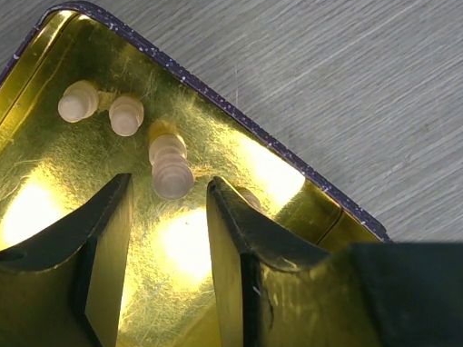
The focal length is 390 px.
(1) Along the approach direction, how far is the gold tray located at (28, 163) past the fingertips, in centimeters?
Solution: 3.2
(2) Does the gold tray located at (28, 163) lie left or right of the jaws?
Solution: left
